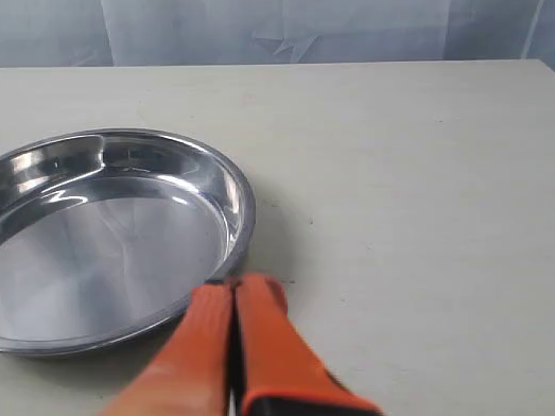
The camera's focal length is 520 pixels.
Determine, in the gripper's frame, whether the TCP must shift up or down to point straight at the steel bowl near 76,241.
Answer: down
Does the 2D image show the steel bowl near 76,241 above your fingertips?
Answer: yes
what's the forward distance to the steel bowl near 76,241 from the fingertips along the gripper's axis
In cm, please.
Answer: 26.1 cm
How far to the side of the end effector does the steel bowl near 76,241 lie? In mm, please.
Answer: left 120 mm
